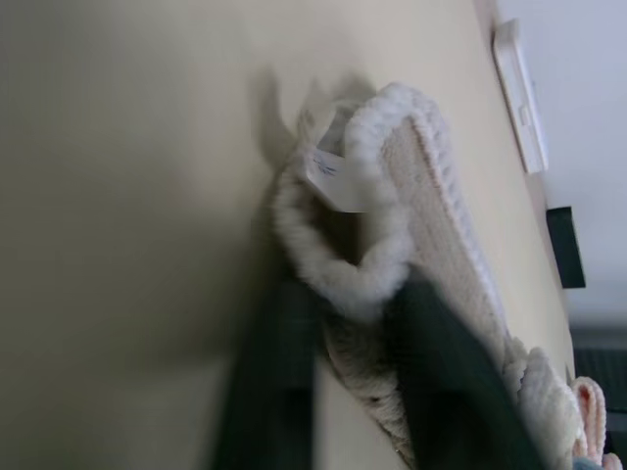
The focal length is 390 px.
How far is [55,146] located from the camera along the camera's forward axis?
6.0 centimetres

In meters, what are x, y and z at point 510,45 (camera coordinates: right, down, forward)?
(0.217, -0.211, 0.420)

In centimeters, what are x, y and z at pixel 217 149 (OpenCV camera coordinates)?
(-2.0, -1.8, 8.0)

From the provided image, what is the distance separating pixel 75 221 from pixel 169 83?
0.032 meters

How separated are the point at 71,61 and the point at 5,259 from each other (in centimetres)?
3.4

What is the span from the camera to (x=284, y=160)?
9.3cm

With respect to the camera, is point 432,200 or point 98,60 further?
point 432,200

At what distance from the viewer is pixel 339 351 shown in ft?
0.273

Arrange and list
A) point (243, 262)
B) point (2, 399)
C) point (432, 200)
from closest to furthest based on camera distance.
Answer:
point (2, 399) → point (243, 262) → point (432, 200)

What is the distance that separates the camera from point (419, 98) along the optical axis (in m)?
0.131

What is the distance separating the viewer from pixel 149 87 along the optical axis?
0.072 meters

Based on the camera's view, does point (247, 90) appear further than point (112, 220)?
Yes

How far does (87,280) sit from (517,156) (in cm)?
52.1

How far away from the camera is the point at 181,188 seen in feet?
0.241

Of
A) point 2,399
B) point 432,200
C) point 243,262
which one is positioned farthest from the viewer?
point 432,200

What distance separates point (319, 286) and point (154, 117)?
0.045 meters

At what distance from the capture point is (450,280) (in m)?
0.146

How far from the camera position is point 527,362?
0.144 metres

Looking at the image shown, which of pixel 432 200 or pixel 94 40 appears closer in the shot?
pixel 94 40

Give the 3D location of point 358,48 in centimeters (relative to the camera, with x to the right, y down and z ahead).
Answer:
(1.6, -7.0, 14.2)

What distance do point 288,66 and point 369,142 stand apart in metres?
0.031

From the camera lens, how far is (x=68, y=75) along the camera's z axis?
6.3 centimetres
